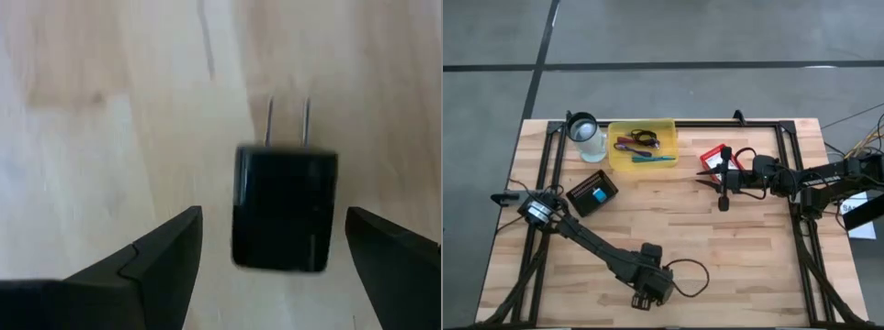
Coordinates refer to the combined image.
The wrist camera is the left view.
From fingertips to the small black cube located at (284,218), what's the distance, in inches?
~0.4 inches
